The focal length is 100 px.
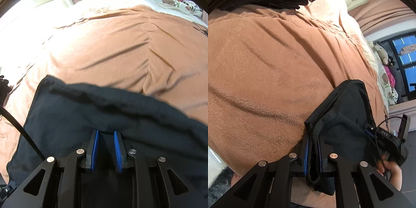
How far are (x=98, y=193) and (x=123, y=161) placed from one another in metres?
0.065

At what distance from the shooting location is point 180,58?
0.146m

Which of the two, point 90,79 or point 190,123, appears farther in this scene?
point 90,79

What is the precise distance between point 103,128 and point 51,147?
8.3cm

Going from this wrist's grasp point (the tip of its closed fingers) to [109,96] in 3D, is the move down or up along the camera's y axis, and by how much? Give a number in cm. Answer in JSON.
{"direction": "up", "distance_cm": 5.2}

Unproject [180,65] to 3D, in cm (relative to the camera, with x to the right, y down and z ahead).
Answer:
(14.0, -7.3, 13.8)

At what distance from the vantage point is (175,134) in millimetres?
97

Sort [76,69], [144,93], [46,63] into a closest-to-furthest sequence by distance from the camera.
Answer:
[144,93], [76,69], [46,63]

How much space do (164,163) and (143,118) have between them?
0.063 meters

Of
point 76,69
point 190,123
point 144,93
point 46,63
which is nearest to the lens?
point 190,123

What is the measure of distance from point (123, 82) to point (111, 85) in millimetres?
18

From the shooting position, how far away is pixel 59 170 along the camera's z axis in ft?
0.196

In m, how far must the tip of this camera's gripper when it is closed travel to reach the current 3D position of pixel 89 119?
0.032

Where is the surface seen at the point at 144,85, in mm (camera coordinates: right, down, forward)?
(58, -27, 136)

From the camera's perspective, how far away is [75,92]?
0.146 metres

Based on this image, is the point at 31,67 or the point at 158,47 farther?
the point at 31,67

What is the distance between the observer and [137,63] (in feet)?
0.523

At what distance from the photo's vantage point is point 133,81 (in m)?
0.144

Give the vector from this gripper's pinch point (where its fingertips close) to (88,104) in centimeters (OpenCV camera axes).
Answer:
(-2.4, -4.1, 1.4)

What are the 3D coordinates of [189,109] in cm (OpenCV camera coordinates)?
(11.5, 0.6, 10.0)

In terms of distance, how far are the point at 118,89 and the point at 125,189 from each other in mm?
130

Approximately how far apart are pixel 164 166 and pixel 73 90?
0.479ft

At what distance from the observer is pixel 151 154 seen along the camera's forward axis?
10.0 centimetres

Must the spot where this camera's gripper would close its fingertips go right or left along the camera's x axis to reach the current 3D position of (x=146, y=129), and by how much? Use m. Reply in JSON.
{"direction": "right", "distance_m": 0.046}

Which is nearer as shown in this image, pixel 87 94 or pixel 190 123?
pixel 190 123

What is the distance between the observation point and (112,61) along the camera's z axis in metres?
0.173

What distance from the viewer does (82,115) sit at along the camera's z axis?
14.0cm
